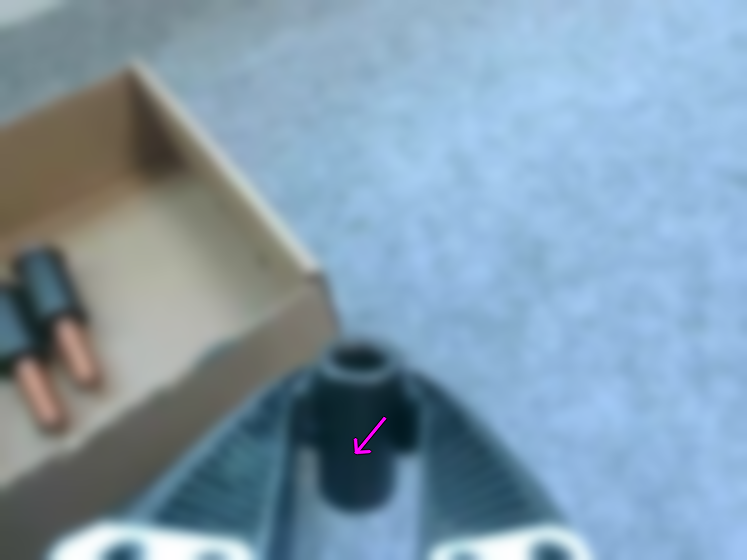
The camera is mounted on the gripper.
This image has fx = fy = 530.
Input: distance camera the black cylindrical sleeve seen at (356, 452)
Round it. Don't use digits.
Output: twelve centimetres
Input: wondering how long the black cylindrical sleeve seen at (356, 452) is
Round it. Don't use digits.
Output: four centimetres
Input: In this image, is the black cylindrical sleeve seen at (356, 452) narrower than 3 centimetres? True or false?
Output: true
